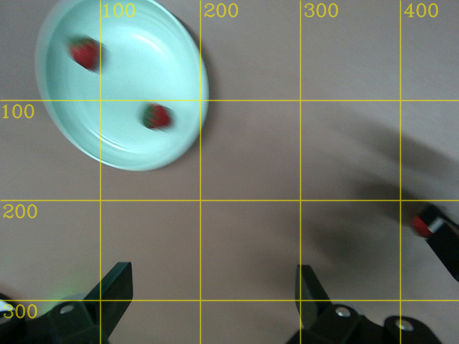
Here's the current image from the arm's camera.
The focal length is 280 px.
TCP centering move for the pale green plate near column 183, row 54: Left: 0.045 m; up: 0.185 m.
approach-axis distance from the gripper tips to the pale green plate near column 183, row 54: 0.164 m.
